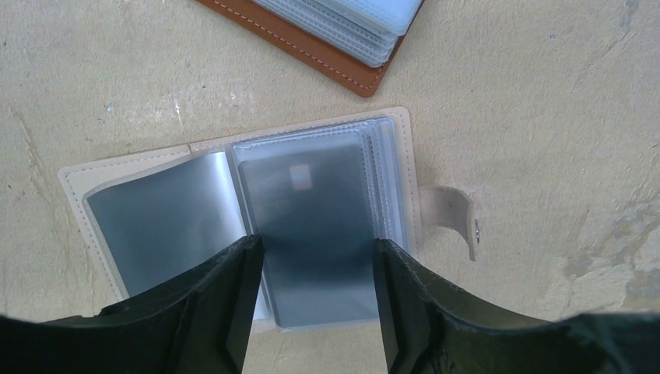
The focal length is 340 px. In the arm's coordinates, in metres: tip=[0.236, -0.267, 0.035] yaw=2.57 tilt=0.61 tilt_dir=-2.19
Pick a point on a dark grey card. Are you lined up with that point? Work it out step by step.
Dark grey card: pixel (311, 211)
Where the gripper would land if it went straight down: (317, 240)
Offset right in the picture ≈ -0.003 m
Offset up in the picture ≈ 0.014 m
Picture right, in the arm's axes = (cos(yaw), sin(yaw)) = (cos(2.57), sin(2.57)) = (-0.841, 0.541)
Picture up, in the arm's axes = (-sin(yaw), cos(yaw)) = (-0.541, -0.841)
Move = offset right * picture right + offset up * picture up = -0.003 * (-0.841, 0.541) + 0.014 * (-0.541, -0.841) = (-0.005, -0.013) m
New position = tip + move = (0.236, -0.267) + (-0.005, -0.013) = (0.231, -0.280) m
Length of the move = sqrt((-0.005)^2 + (-0.013)^2) = 0.014 m
Lined up (within 0.02 m)? 0.014 < 0.02, so yes
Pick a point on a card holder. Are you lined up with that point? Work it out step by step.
Card holder: pixel (78, 178)
Where the gripper would land if it went straight down: (317, 240)
Offset right in the picture ≈ -0.116 m
Offset up in the picture ≈ 0.025 m
Picture right, in the arm's axes = (cos(yaw), sin(yaw)) = (cos(2.57), sin(2.57)) = (-0.841, 0.541)
Picture up, in the arm's axes = (-sin(yaw), cos(yaw)) = (-0.541, -0.841)
Move = offset right * picture right + offset up * picture up = -0.116 * (-0.841, 0.541) + 0.025 * (-0.541, -0.841) = (0.084, -0.084) m
New position = tip + move = (0.236, -0.267) + (0.084, -0.084) = (0.320, -0.351) m
Length of the move = sqrt(0.084^2 + (-0.084)^2) = 0.119 m
Lined up (within 0.02 m)? 0.119 >= 0.02, so no
